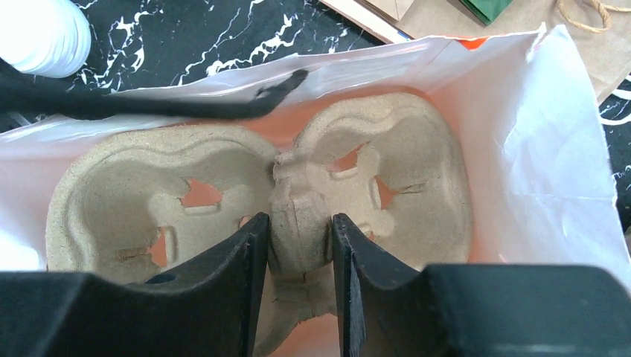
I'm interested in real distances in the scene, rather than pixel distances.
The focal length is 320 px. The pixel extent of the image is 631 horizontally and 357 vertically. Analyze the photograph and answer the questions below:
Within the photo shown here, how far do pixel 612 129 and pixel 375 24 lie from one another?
0.904 ft

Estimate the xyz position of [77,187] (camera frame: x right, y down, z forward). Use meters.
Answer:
(-0.099, 0.002, 0.132)

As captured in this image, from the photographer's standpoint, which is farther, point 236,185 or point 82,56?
point 82,56

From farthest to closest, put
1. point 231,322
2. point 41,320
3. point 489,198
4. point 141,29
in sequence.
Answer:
point 141,29 → point 489,198 → point 231,322 → point 41,320

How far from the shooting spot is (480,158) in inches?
6.12

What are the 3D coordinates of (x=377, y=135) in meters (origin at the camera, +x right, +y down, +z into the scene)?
(0.030, -0.022, 0.155)

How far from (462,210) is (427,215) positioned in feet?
0.06

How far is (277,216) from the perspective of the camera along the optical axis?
133 mm

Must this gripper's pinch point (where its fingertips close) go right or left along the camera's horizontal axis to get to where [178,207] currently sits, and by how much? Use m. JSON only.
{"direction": "left", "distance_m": 0.062}

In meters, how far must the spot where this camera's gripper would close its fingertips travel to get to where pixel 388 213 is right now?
0.06

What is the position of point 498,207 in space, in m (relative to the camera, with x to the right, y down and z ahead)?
(0.087, 0.012, 0.152)

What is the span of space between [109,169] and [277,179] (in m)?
0.07

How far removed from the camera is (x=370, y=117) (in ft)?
0.48

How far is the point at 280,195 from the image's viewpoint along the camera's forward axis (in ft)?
0.43

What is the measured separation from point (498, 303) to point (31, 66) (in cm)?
45.2

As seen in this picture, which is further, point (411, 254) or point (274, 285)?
point (411, 254)

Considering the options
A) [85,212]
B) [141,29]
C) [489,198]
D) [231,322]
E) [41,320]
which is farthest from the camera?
[141,29]

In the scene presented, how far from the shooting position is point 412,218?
0.17 metres

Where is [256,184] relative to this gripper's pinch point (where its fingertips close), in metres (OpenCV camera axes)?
(-0.020, -0.016, 0.003)

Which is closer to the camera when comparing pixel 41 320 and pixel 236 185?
pixel 41 320

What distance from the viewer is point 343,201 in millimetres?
166

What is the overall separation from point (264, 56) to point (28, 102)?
286mm

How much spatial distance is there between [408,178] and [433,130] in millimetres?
29

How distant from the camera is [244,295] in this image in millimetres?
97

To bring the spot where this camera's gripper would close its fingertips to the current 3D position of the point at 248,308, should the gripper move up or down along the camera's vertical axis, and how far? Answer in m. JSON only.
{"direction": "down", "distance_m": 0.023}

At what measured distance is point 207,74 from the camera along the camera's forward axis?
1.177 ft

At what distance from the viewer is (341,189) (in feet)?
0.54
